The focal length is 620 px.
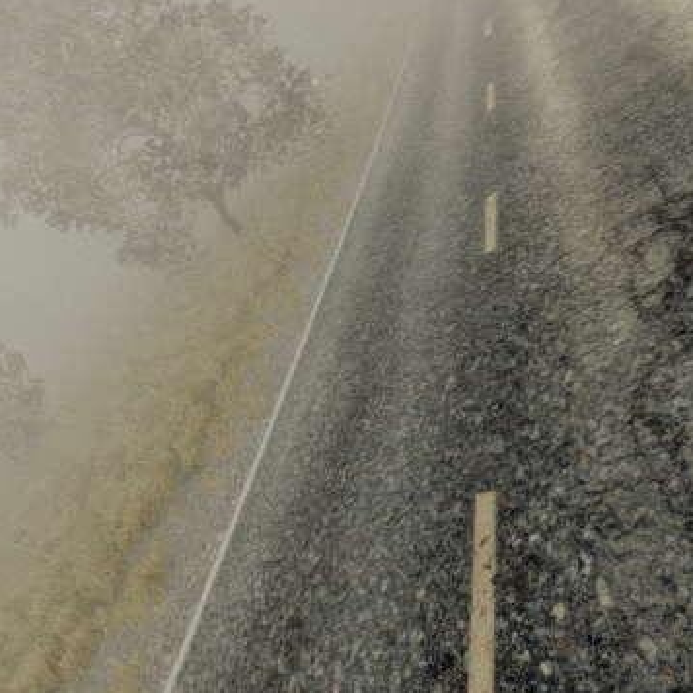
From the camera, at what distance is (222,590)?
22.5ft

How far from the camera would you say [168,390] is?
44.0ft

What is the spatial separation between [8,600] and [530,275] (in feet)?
34.1

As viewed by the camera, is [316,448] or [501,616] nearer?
[501,616]

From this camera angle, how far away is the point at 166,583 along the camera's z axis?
324 inches

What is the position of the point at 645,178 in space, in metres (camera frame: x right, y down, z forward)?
(2.92, -1.73, 6.61)

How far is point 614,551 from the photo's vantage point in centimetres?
415

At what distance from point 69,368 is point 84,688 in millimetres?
23914

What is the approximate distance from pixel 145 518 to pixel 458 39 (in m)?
15.9

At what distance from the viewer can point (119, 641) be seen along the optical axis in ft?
26.3

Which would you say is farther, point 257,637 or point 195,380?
point 195,380

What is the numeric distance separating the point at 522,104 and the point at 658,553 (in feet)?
27.6

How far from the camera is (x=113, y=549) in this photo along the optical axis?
31.6 feet

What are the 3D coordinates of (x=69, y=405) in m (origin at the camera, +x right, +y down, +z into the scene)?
(-10.47, 2.21, 22.55)

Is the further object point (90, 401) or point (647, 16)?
point (90, 401)

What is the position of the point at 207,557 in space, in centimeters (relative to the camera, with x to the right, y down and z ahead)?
(-176, 254, 788)

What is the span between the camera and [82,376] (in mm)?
25273

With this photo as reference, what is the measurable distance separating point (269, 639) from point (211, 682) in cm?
75

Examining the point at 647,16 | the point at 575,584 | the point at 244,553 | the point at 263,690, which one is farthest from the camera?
the point at 647,16

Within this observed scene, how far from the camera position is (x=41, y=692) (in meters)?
8.08

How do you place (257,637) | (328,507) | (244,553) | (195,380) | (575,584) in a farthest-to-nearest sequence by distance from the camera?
(195,380), (244,553), (328,507), (257,637), (575,584)

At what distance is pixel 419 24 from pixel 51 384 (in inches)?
975

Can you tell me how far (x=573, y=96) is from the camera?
926 centimetres
